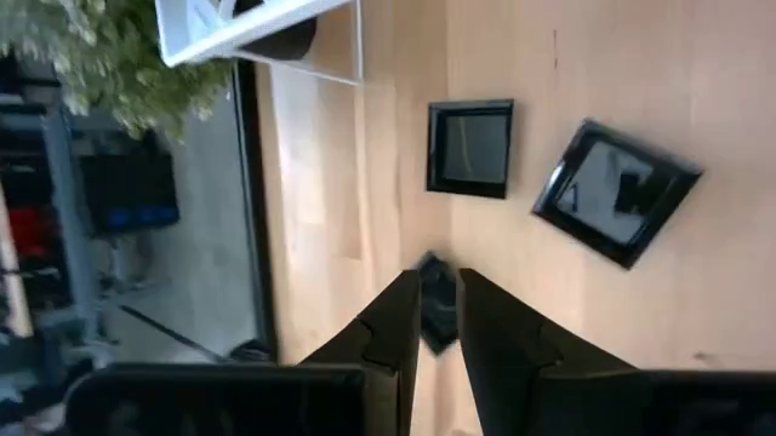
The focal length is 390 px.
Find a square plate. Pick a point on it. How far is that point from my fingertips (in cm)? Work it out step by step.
Where the fingertips would meet: pixel (427, 290), depth ~ 11.0 cm
Square plate: pixel (471, 148), depth ~ 27.5 cm
Forward = object depth - fingertip depth = 27.5 - 11.0 = 16.5 cm
Right of the fingertips ~ 4.6 cm
Down from the fingertips ~ -7.1 cm
Straight-line distance = sqrt(forward**2 + right**2 + down**2) = sqrt(16.5**2 + 4.6**2 + (-7.1)**2) = 18.5 cm
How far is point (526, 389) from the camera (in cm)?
5.7
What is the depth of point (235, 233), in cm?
189.5
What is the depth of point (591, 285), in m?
0.25
